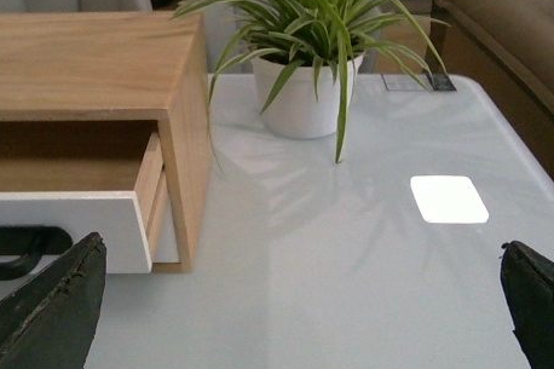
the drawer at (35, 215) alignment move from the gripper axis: 17.4cm left and 14.8cm down
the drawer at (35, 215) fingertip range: 30.4cm
